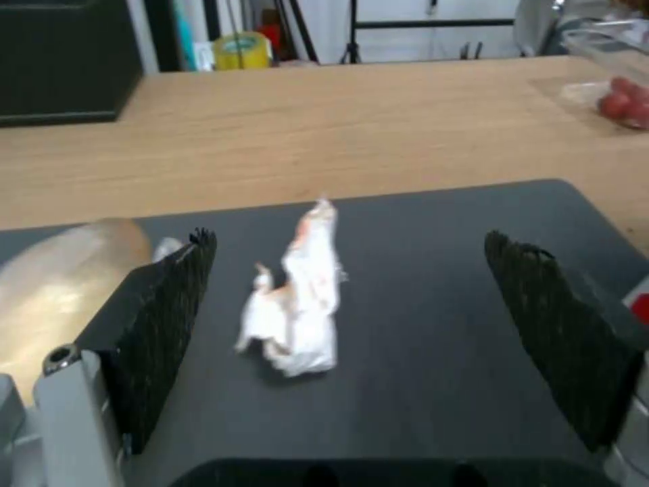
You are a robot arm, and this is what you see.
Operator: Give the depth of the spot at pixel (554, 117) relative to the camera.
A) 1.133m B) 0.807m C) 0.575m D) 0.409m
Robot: D
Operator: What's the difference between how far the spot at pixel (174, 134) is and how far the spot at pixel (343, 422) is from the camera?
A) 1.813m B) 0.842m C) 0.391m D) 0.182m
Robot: D
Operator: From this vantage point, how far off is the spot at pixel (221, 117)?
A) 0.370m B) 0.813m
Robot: A
